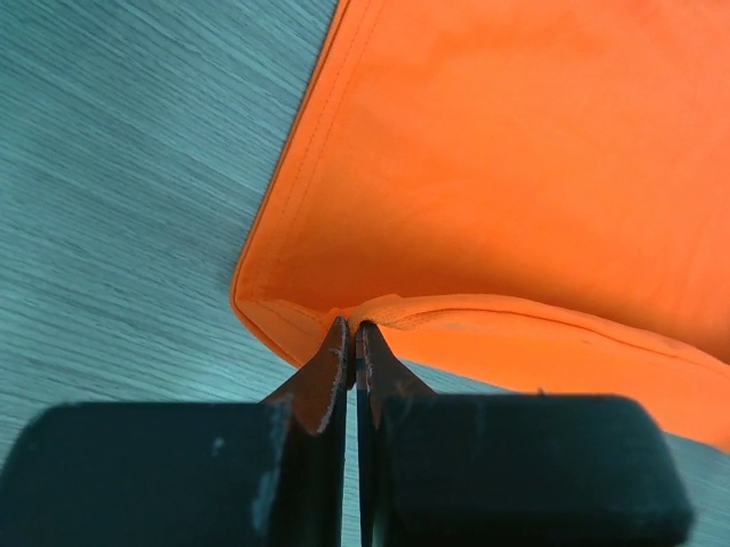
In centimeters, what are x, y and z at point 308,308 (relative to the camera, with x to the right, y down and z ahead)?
(-2.7, 1.5, 20.8)

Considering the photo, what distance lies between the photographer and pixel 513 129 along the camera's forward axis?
245 mm

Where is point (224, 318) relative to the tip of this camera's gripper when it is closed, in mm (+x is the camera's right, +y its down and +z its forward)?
(-58, 0, 44)

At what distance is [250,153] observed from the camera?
18.7 cm

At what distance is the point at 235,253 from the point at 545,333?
7.47 inches

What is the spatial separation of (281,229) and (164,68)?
0.249 ft

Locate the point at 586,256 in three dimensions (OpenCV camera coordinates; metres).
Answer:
(0.143, -0.012, 0.288)

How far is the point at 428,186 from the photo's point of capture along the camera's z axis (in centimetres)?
22.9

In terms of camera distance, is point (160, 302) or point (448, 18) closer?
point (160, 302)

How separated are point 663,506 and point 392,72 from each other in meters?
0.21

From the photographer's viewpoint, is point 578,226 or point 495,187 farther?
point 578,226

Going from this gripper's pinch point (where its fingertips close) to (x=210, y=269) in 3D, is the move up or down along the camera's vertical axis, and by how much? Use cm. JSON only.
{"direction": "up", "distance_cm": 2.1}

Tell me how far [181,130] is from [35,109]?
4.7cm

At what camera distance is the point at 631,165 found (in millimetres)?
292

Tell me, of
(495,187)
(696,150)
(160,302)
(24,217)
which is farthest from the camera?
(696,150)

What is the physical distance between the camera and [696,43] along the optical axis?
0.30 m

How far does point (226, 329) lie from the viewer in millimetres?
195

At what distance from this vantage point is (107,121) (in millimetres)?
163

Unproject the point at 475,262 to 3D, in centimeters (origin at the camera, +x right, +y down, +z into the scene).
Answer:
(6.1, -0.7, 24.9)

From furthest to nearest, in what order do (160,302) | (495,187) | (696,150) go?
(696,150) → (495,187) → (160,302)

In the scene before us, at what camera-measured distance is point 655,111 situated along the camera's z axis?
0.29 metres

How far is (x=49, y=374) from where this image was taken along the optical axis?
168 millimetres

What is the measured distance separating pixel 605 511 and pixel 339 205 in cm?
18.8

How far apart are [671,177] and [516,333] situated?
0.17 m

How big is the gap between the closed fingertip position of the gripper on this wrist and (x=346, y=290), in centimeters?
6.9

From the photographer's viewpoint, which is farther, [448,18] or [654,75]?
[654,75]

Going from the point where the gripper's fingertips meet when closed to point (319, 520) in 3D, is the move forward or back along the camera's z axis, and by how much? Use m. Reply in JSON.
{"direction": "back", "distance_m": 0.090}
